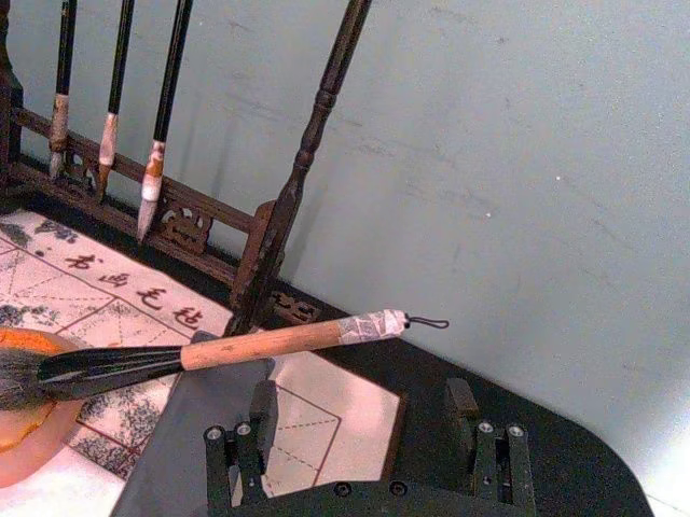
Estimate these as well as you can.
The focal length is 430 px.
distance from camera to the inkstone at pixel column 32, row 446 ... 21.2 centimeters.
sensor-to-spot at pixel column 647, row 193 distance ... 34.2 centimeters.
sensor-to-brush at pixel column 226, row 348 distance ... 21.2 centimeters.
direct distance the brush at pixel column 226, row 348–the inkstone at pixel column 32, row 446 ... 11.0 centimeters.
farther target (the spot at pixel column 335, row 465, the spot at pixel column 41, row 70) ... The spot at pixel column 41, row 70.
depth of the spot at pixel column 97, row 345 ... 29.4 centimeters.
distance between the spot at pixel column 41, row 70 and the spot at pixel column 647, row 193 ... 60.8 centimeters.
